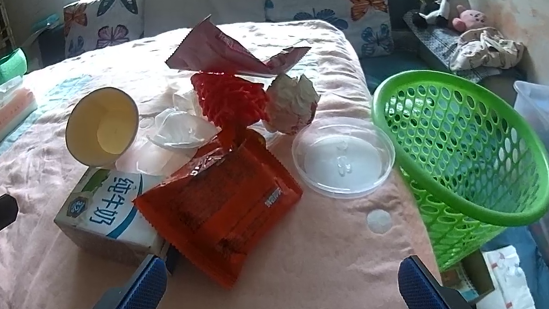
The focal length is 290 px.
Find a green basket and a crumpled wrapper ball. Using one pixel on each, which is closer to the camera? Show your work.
Green basket: pixel (466, 156), depth ≈ 42.7 cm
Crumpled wrapper ball: pixel (294, 100), depth ≈ 26.0 cm
Compare the depths: 26.0 < 42.7
Closer to the camera: crumpled wrapper ball
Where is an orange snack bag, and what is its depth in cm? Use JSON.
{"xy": [225, 212], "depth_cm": 19.1}
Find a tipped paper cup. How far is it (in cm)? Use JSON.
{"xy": [104, 128], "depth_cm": 22.7}
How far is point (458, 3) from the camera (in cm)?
91.4
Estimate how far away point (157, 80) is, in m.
0.42
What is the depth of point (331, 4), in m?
1.07
